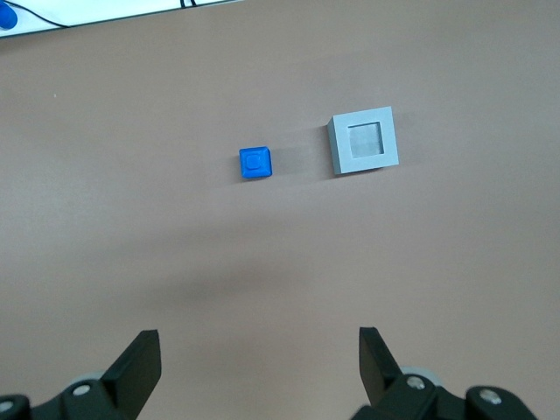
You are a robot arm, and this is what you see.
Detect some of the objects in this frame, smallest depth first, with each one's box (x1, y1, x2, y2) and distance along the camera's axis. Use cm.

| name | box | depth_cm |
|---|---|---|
| light blue square block | [327, 107, 399, 174] | 52.6 |
| blue cube | [239, 146, 273, 178] | 53.4 |

